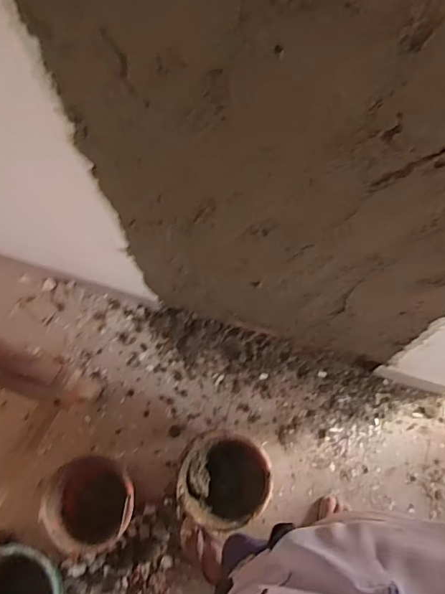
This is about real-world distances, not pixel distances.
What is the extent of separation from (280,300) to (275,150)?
533 millimetres

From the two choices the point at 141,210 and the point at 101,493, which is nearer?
the point at 141,210

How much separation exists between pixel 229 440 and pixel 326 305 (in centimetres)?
46.6

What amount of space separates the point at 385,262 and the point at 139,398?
0.89 meters

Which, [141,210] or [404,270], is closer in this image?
[404,270]

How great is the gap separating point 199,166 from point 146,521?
1.01 m

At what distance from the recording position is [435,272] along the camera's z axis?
0.83m

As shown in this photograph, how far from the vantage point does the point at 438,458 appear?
1338mm

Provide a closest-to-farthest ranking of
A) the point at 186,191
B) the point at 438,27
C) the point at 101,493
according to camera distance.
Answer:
the point at 438,27 < the point at 186,191 < the point at 101,493

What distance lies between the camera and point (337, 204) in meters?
0.75

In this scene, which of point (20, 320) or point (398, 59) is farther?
point (20, 320)

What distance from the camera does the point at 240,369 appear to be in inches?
57.10

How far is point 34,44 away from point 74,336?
3.405 ft

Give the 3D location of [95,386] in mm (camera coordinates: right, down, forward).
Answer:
(-388, 273, 1383)

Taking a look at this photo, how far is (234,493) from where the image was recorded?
120.1 cm

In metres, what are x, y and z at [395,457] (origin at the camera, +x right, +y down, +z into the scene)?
(0.509, 0.473, 1.340)

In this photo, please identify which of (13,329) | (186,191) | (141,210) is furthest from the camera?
(13,329)

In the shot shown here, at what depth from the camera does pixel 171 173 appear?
819 mm

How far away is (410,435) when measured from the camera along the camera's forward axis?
136.4cm

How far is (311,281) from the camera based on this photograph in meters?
1.01

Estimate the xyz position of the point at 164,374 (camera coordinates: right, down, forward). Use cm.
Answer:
(-18.8, 24.9, 146.5)

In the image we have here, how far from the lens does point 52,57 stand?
0.66 meters

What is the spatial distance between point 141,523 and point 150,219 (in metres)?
0.86
